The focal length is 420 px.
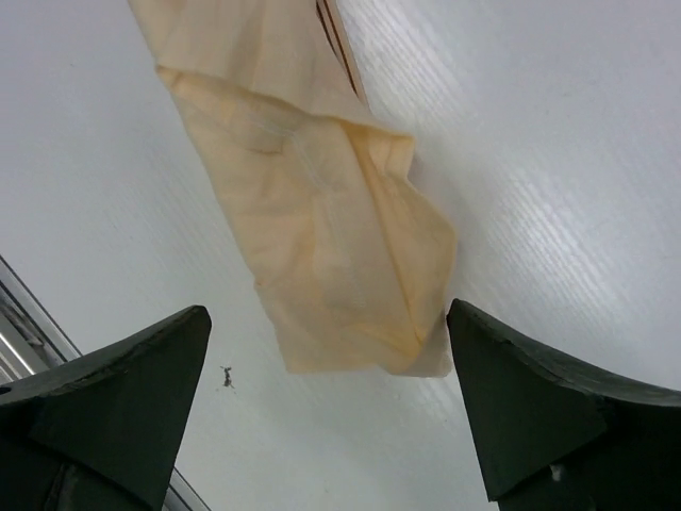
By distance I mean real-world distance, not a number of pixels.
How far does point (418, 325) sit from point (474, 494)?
0.111 metres

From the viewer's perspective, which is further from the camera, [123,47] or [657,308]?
[123,47]

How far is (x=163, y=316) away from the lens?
0.760 ft

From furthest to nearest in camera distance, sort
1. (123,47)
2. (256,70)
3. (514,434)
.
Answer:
(123,47) → (256,70) → (514,434)

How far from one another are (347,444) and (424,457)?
0.133ft

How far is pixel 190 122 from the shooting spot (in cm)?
17.7

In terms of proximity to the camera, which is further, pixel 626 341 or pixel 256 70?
pixel 626 341

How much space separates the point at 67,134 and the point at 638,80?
0.863 feet

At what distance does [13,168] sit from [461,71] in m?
0.239

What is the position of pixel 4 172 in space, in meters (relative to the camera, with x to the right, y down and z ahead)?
(-0.188, -0.048, 0.232)

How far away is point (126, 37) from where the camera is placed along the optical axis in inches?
7.79

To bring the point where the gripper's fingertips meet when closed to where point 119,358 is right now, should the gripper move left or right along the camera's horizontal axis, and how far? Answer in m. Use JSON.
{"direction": "left", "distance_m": 0.045}

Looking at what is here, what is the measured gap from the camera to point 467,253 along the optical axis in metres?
0.188

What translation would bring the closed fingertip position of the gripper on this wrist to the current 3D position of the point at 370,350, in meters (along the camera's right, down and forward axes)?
(0.017, 0.020, 0.032)

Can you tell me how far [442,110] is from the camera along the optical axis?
176 mm

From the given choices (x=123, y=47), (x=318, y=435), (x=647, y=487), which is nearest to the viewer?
(x=647, y=487)

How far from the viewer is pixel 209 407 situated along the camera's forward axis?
0.786 ft

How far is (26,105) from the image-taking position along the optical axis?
21.9 cm

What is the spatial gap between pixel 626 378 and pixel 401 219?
10.0cm

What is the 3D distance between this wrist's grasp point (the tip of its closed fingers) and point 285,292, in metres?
0.045

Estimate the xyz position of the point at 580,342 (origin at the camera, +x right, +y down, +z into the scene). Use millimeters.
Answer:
(106, 37, 186)

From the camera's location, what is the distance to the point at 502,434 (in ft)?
0.333

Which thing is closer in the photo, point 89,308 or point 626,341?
point 626,341

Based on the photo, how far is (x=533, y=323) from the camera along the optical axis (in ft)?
0.618

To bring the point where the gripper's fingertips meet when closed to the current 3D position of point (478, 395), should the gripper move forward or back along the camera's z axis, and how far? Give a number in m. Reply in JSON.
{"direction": "back", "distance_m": 0.030}

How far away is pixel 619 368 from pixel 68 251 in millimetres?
287

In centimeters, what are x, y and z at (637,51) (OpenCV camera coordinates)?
(11.1, -7.8, 15.6)
